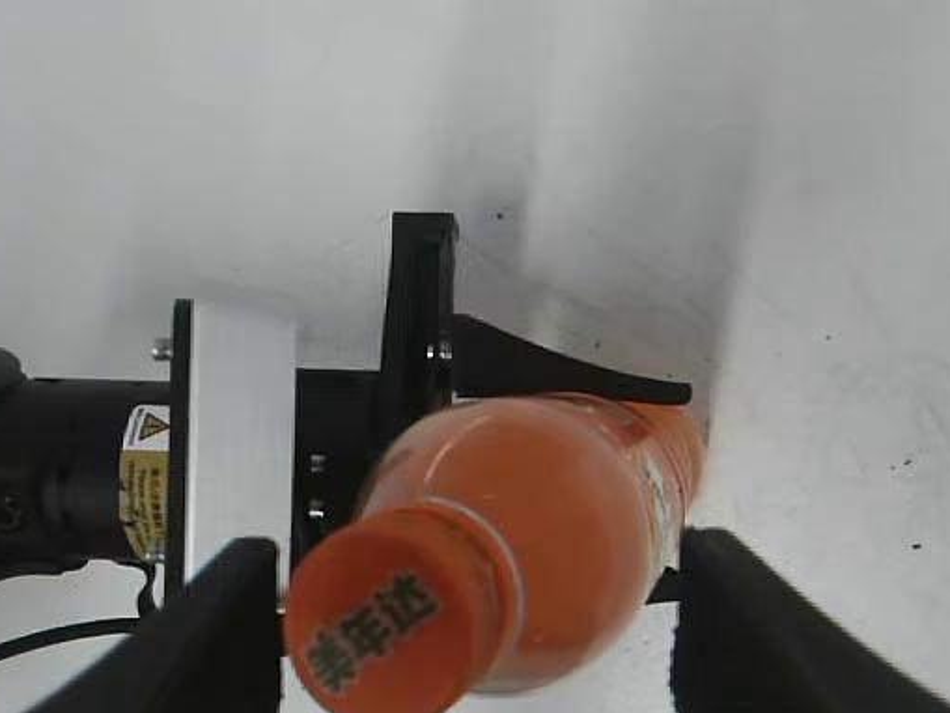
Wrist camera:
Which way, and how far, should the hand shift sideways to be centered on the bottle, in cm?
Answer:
Right by 0.6 cm
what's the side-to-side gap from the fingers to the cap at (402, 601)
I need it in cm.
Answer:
Left by 1.0 cm
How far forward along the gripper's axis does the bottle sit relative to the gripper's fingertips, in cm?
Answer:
2.4 cm
